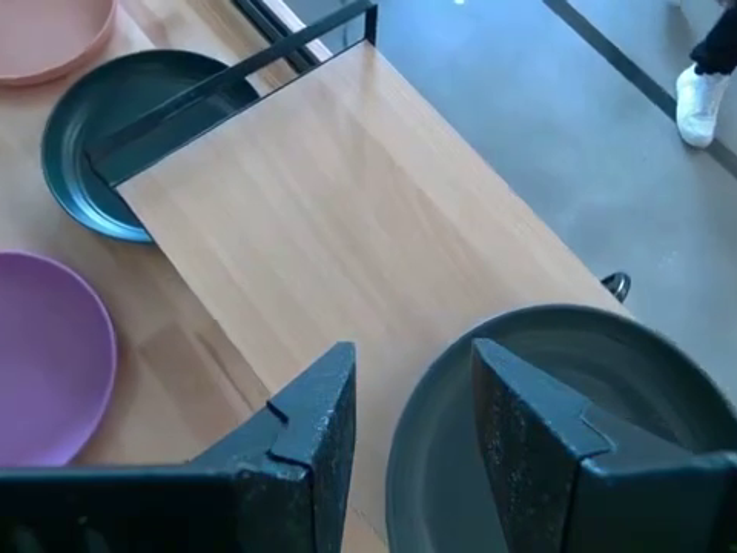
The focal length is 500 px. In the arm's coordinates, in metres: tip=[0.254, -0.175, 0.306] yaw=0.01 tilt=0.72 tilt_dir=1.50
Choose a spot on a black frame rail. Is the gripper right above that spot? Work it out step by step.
Black frame rail: at (109, 148)
Spot straight below the gripper: (368, 422)
Error right in the picture ≈ -0.144 m
Error up in the picture ≈ 0.139 m
Picture right, in the arm's axes = (cos(yaw), sin(yaw)) = (cos(0.01), sin(0.01)) = (1.000, 0.010)
Picture up, in the arm's axes = (-sin(yaw), cos(yaw)) = (-0.010, 1.000)
Move = error right × picture right + error up × picture up = -0.144 × (1.000, 0.010) + 0.139 × (-0.010, 1.000) = (-0.145, 0.138) m
New position = tip + move = (0.254, -0.175) + (-0.145, 0.138) = (0.109, -0.037) m
Distance to move = √((-0.145)² + 0.138²) = 0.200 m
Lined up (within 0.02 m)? 0.200 ≥ 0.02, so no
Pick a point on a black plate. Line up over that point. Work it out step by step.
Black plate: at (581, 343)
Spot straight below the gripper: (368, 422)
Error right in the picture ≈ 0.107 m
Error up in the picture ≈ 0.037 m
Picture right, in the arm's axes = (cos(yaw), sin(yaw)) = (cos(0.01), sin(0.01)) = (1.000, 0.010)
Picture up, in the arm's axes = (-sin(yaw), cos(yaw)) = (-0.010, 1.000)
Move = error right × picture right + error up × picture up = 0.107 × (1.000, 0.010) + 0.037 × (-0.010, 1.000) = (0.107, 0.038) m
New position = tip + move = (0.254, -0.175) + (0.107, 0.038) = (0.361, -0.137) m
Distance to move = √(0.107² + 0.038²) = 0.114 m
Lined up already (within 0.02 m)? 0.114 ≥ 0.02, so no
